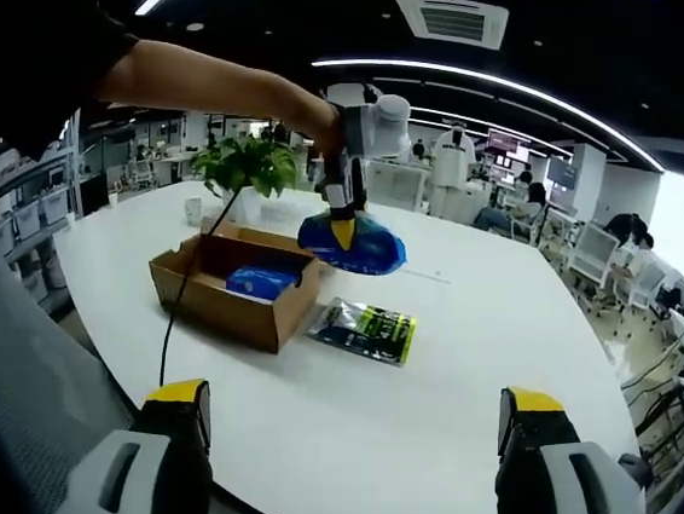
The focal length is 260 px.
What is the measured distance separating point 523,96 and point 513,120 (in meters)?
1.388

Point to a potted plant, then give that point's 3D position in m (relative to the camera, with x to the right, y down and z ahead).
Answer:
(243,167), at (-0.304, -0.277, 0.714)

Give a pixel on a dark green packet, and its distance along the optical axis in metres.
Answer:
(364, 329), 0.406 metres

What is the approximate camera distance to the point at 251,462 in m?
0.191

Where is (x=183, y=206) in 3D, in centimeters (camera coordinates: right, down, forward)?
(-75.6, -24.9, 103.3)

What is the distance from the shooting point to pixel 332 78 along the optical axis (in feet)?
15.667

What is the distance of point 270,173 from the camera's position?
0.788m

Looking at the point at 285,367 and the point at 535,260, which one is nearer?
the point at 285,367

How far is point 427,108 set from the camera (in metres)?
5.313

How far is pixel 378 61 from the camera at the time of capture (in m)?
3.321

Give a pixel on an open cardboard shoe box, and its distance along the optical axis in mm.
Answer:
(227, 310), 341 mm

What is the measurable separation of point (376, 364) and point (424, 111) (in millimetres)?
6552

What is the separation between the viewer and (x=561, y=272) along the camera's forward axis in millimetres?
2207

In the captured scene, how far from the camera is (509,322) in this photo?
1.455 feet

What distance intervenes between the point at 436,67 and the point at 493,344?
4.423 metres

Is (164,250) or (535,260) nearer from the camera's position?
(164,250)

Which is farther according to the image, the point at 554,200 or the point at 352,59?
the point at 352,59

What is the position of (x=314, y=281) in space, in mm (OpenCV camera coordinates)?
(-47, 42, 441)

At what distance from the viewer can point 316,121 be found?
25.2 cm

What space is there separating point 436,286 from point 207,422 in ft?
1.820
